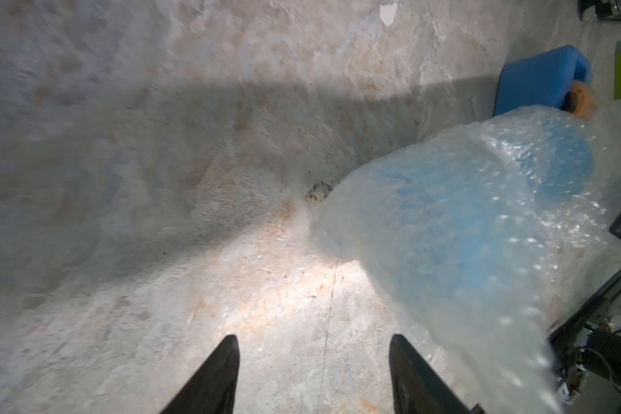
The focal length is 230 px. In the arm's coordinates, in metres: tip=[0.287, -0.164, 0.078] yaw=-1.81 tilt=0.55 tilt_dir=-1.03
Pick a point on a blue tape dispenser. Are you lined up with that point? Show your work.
Blue tape dispenser: pixel (539, 82)
Where the gripper would land: (272, 278)
Offset right in the image: about 0.236 m
Offset up in the image: about 0.145 m
Image right, in the arm's axes = (cos(yaw), sin(yaw)) = (cos(-1.81), sin(-1.81)) = (-0.237, -0.972)
Image up, in the arm's axes = (-sin(yaw), cos(yaw)) = (0.972, -0.237)
Move = offset right * image right + offset up * image up = 0.236 * (-0.237, -0.972) + 0.145 * (0.972, -0.237) = (0.085, -0.264) m
New position = tip + move = (0.287, -0.164) + (0.085, -0.264) = (0.372, -0.428) m
Length of the move = sqrt(0.085^2 + (-0.264)^2) = 0.277 m
Lined up (within 0.02 m)? 0.277 >= 0.02, so no
